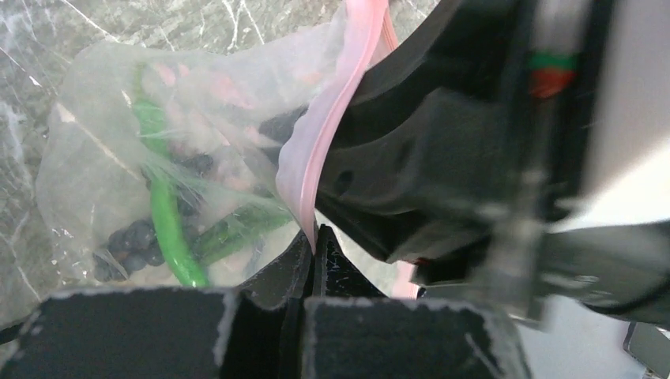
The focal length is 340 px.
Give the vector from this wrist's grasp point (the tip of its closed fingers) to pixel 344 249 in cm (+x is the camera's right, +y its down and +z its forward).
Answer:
(1.8, 5.3, 27.0)

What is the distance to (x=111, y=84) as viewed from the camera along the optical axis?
1.085ft

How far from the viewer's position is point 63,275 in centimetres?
30.7

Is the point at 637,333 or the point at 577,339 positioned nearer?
the point at 577,339

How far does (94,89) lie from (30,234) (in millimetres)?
144

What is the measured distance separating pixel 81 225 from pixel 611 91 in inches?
15.16

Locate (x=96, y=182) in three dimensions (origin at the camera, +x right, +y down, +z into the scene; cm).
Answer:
(-22.6, -0.8, 32.1)

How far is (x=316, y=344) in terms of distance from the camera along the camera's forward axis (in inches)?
1.22

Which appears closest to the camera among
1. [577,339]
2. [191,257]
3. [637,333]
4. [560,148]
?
[560,148]

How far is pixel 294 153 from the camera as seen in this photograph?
124 mm

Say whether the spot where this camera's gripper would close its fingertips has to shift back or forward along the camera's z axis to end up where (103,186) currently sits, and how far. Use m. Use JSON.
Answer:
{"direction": "forward", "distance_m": 0.174}

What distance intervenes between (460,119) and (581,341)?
0.71 m

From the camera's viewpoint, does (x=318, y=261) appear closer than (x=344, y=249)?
Yes

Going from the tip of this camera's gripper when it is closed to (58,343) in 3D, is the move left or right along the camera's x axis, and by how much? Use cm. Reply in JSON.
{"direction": "left", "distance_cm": 1.9}

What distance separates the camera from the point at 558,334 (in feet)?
1.85

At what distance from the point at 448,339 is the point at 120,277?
1.193ft

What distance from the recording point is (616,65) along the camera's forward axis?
0.203 ft

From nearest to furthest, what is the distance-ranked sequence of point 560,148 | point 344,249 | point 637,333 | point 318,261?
point 560,148
point 318,261
point 344,249
point 637,333

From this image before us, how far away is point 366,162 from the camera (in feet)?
0.30

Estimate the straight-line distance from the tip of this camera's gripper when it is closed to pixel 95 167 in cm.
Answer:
28.3

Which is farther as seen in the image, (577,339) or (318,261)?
(577,339)

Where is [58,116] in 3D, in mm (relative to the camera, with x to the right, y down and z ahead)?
(-257, -70, 314)

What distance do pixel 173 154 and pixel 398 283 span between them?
1.021 feet

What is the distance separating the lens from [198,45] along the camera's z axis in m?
0.37

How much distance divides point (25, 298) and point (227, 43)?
0.31 metres

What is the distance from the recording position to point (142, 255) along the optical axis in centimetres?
32.2

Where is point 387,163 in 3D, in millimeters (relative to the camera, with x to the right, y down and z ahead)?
(13, -7, 80)
